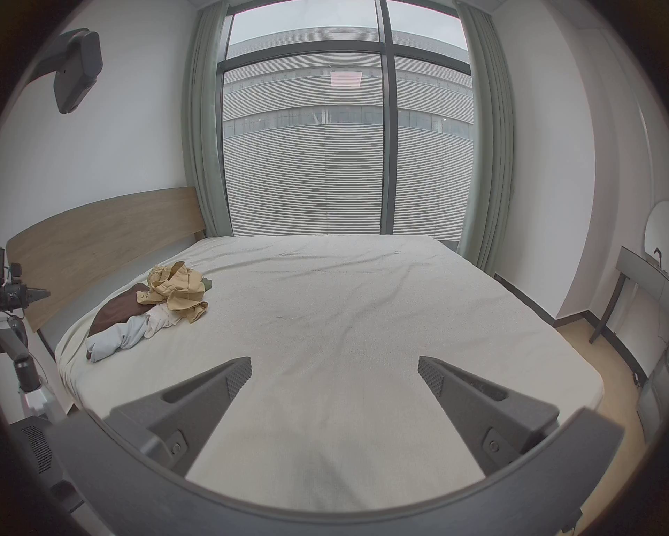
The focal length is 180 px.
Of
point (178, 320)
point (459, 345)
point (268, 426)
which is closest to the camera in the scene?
point (268, 426)

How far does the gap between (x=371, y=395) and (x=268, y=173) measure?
1593mm

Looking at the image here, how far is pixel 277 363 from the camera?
0.368 m

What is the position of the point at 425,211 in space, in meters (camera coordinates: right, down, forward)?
(0.751, -0.458, 1.346)

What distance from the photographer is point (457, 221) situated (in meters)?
1.339

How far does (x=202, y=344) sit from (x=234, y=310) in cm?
15.8

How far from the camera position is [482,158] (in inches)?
39.92

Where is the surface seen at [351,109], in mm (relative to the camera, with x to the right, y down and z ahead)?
(141, -1254, 1145)

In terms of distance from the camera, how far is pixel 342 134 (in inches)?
48.51

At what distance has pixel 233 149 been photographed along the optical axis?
1.260 metres

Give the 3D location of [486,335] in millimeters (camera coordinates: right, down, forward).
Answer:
(432, 189, 400)

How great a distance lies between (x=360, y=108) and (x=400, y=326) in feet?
5.172

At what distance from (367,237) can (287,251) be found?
1.942 ft

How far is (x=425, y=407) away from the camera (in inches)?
10.31

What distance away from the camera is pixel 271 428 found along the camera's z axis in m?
0.239

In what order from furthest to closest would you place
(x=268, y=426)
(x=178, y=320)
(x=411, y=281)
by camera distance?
(x=411, y=281), (x=178, y=320), (x=268, y=426)

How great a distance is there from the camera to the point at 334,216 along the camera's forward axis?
1489 millimetres

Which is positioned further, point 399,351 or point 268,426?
point 399,351

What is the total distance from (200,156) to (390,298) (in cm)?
169.2

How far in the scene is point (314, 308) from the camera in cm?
55.6

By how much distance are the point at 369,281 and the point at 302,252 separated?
47.0 cm

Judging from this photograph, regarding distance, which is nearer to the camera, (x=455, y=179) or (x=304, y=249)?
(x=304, y=249)
